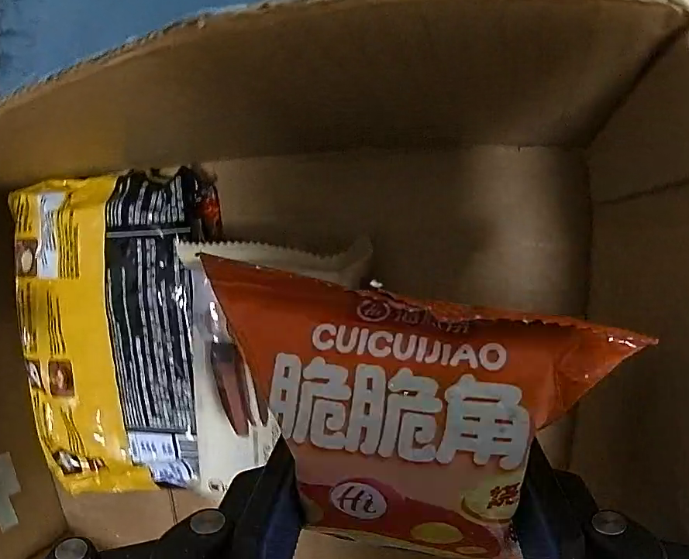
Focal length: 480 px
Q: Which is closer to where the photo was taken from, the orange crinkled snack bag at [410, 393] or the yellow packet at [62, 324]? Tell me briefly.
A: The orange crinkled snack bag is nearer.
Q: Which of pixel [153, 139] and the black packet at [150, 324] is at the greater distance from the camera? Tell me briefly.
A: The black packet at [150, 324].
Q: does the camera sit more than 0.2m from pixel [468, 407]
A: no
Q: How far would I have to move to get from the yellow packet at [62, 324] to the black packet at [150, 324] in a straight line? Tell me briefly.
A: Approximately 0.048m.
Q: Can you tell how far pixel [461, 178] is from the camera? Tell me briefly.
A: I'd estimate 0.165m.
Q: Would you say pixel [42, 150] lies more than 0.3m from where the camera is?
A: no
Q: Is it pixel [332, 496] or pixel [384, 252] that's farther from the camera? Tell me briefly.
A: pixel [384, 252]
